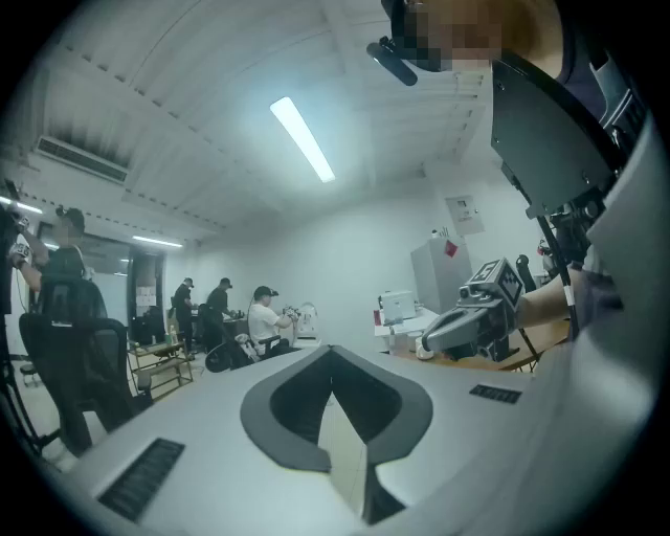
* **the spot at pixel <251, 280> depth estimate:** 2.98 m
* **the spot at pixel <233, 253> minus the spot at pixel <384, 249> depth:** 0.98 m
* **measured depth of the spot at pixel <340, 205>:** 2.61 m
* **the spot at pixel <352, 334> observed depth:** 2.26 m
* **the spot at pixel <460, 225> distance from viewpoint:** 1.81 m
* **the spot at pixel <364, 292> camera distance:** 2.28 m
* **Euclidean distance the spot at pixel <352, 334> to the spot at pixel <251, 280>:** 2.16 m
